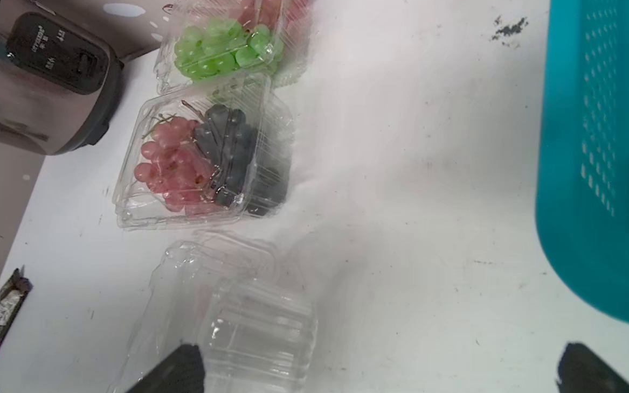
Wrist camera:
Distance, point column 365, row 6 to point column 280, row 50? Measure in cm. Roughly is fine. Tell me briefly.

Straight line: 10 centimetres.

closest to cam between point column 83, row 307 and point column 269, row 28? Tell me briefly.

Point column 269, row 28.

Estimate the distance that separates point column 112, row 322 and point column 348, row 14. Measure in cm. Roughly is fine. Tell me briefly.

Estimated: 41 centimetres.

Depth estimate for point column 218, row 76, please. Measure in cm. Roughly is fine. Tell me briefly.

Around 37 centimetres.

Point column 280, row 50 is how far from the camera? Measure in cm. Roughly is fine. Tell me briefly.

Somewhere near 36 centimetres.

